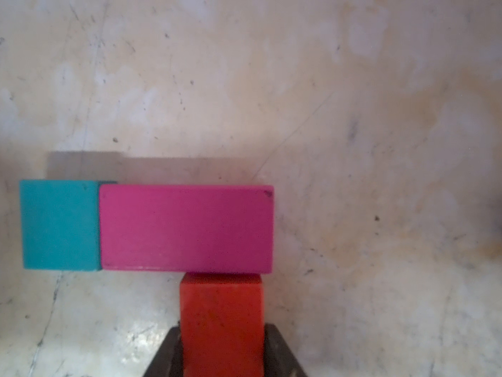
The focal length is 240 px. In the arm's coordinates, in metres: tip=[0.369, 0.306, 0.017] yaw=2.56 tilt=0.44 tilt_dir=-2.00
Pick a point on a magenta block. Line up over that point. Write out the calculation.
Magenta block: pixel (186, 228)
Where the gripper would land: (220, 347)
Gap right in the picture: about -0.012 m
Gap up in the picture: about 0.045 m
Picture right, in the arm's axes = (cos(yaw), sin(yaw)) = (cos(2.56), sin(2.56)) = (-0.836, 0.549)
Picture up, in the arm's axes = (-sin(yaw), cos(yaw)) = (-0.549, -0.836)
Move = gap right * picture right + gap up * picture up = -0.012 * (-0.836, 0.549) + 0.045 * (-0.549, -0.836) = (-0.015, -0.044) m
New position = tip + move = (0.369, 0.306) + (-0.015, -0.044) = (0.354, 0.262) m
Distance to move = sqrt((-0.015)^2 + (-0.044)^2) = 0.046 m
Lined up already (within 0.02 m)? 0.046 >= 0.02, so no
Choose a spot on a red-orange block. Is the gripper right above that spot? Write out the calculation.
Red-orange block: pixel (222, 295)
Where the gripper would land: (220, 347)
Gap right in the picture: about 0.001 m
Gap up in the picture: about 0.024 m
Picture right, in the arm's axes = (cos(yaw), sin(yaw)) = (cos(2.56), sin(2.56)) = (-0.836, 0.549)
Picture up, in the arm's axes = (-sin(yaw), cos(yaw)) = (-0.549, -0.836)
Move = gap right * picture right + gap up * picture up = 0.001 * (-0.836, 0.549) + 0.024 * (-0.549, -0.836) = (-0.014, -0.020) m
New position = tip + move = (0.369, 0.306) + (-0.014, -0.020) = (0.355, 0.286) m
Distance to move = sqrt((-0.014)^2 + (-0.020)^2) = 0.024 m
Lined up (within 0.02 m)? 0.024 >= 0.02, so no
